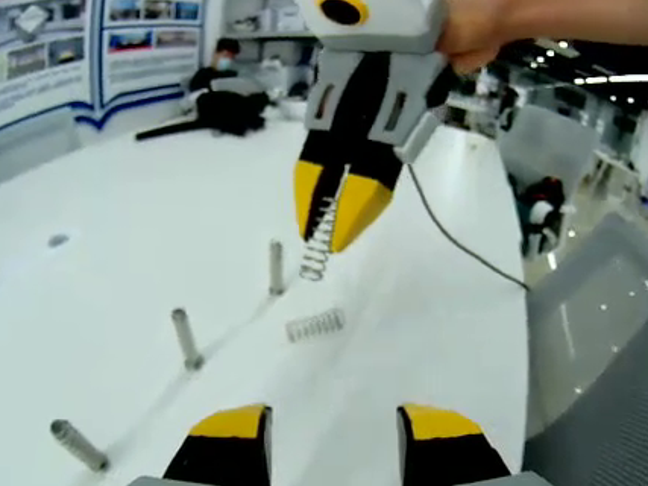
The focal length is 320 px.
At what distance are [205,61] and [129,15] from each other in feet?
2.87

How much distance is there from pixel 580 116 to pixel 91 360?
6473 mm

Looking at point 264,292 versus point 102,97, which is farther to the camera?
point 102,97

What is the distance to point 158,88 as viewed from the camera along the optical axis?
2.02m

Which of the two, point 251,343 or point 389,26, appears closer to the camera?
point 389,26

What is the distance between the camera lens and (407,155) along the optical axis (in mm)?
168

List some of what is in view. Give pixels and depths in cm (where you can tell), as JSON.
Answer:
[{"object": "held spring", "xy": [319, 257]}, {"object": "loose spring", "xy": [316, 325], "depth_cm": 28.0}]

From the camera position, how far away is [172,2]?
172.7 centimetres

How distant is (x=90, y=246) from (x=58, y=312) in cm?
12.8

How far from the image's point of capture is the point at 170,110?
7.281 feet

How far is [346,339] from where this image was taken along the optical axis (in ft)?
0.91

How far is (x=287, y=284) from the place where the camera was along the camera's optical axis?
0.34 metres

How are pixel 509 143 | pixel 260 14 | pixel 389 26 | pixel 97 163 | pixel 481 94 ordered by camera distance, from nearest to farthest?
pixel 389 26
pixel 97 163
pixel 509 143
pixel 260 14
pixel 481 94

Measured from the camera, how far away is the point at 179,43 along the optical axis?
1.99 m

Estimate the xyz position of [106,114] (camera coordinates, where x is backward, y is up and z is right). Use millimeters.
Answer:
(-1733, 903, -1500)

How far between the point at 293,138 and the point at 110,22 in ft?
6.05

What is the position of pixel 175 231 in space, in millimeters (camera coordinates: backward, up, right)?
(-404, 17, -201)

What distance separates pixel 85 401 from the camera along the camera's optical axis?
0.18m
